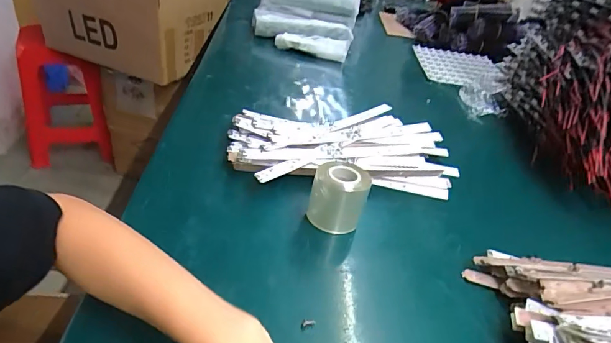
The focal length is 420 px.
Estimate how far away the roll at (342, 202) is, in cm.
48.8
